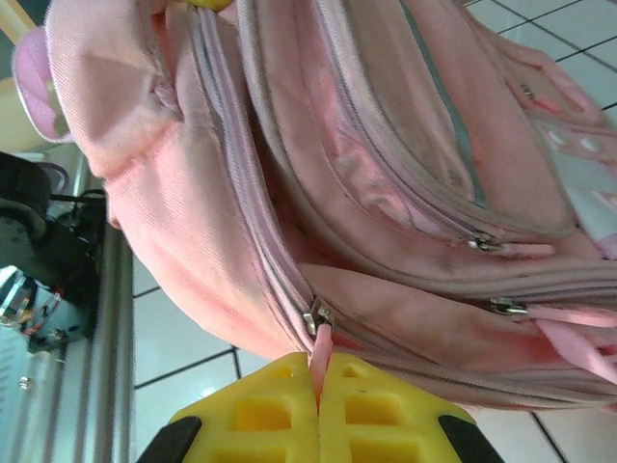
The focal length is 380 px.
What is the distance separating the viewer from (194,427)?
61 millimetres

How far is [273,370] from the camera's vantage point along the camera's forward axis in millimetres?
81

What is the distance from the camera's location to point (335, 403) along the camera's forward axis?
0.221 feet

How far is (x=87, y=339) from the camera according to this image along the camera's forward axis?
0.389 meters

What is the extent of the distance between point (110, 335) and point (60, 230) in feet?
0.420

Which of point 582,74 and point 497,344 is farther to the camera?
point 582,74

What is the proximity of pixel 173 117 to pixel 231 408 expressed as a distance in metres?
0.112

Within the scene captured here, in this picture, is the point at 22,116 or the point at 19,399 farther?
the point at 22,116

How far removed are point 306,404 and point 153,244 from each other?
0.096 metres

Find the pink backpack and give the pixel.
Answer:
[386,193]

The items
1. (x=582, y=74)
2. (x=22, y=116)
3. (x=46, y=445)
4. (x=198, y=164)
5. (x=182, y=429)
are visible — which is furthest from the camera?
(x=22, y=116)

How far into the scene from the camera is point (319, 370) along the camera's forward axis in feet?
0.265

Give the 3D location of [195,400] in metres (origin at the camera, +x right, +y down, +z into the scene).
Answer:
(-0.097, 0.142, 0.325)

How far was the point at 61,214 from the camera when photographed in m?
0.496

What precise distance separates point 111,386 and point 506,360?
33.9 centimetres

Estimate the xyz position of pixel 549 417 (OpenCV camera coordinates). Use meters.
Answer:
(0.166, 0.125, 0.260)

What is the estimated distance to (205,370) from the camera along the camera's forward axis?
339mm

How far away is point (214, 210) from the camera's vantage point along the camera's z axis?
0.429ft
